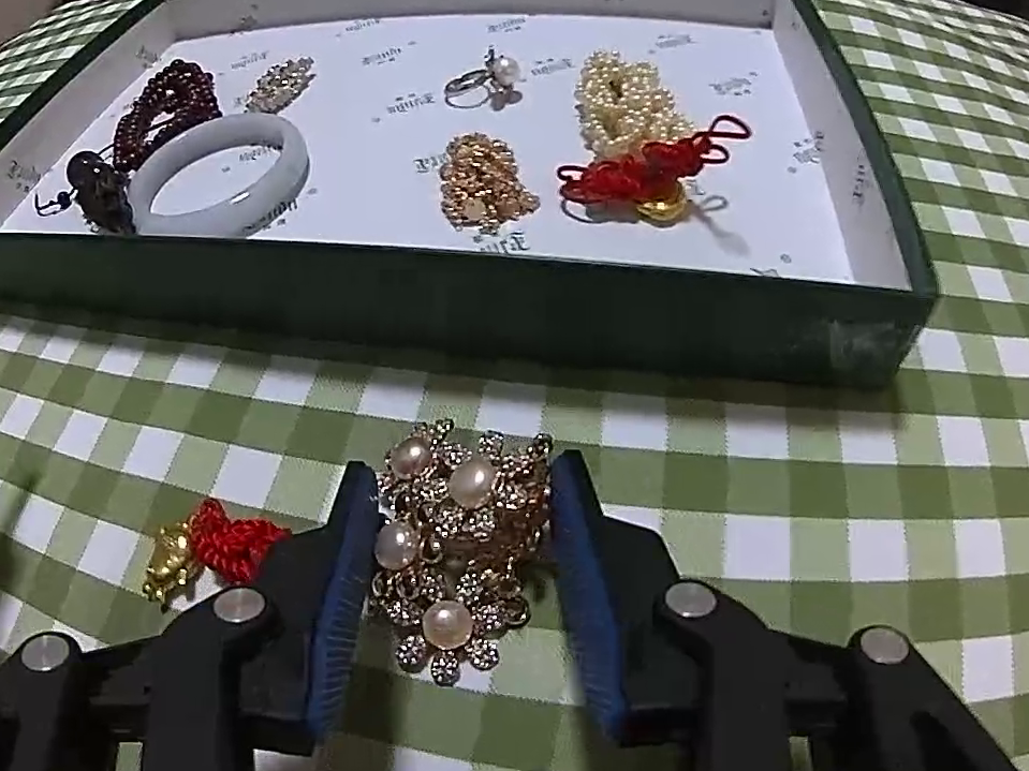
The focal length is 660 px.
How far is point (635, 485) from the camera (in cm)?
13.5
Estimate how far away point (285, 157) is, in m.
0.21
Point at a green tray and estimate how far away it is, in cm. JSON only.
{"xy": [375, 304], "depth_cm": 15.5}
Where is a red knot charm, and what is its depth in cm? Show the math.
Location: (643, 182)
Edge pixels: (648, 140), (672, 215)
Apparent size = sqrt((672 - 648)**2 + (215 - 140)**2) = 79 px
Actual size ~ 2.3 cm
Depth = focal length * actual size / apparent size = 660 * 2.3 / 79 = 19.2 cm
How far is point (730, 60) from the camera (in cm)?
24.6
